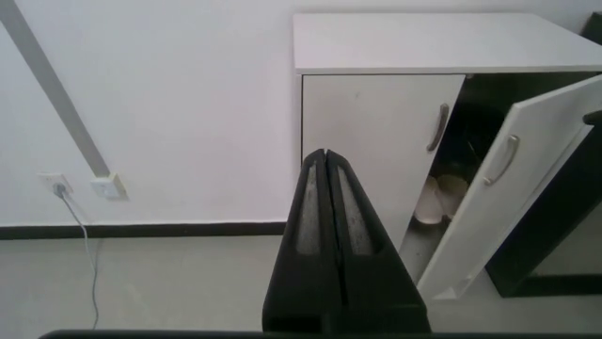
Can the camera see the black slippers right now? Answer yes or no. no
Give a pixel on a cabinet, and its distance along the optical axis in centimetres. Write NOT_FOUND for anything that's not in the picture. [422, 41], 52.0 centimeters
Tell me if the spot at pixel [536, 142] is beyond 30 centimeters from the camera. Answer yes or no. yes
